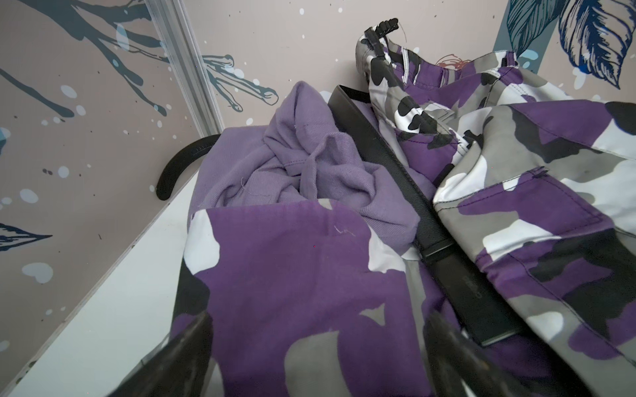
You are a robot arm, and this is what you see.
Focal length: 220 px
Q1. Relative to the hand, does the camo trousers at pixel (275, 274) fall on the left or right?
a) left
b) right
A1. a

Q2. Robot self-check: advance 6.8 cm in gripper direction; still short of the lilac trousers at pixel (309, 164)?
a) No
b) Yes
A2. b

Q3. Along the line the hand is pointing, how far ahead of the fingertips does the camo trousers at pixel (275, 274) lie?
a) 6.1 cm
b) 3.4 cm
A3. b

